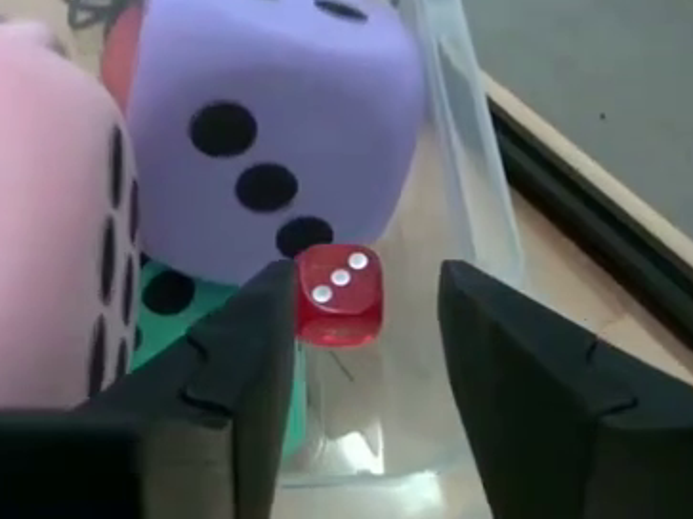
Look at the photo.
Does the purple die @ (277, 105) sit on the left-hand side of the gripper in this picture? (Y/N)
Y.
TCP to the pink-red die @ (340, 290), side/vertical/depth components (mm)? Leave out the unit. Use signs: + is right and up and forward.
[-5, -3, 2]
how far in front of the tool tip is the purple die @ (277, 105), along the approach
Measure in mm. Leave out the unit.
57
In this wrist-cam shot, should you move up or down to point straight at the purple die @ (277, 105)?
up
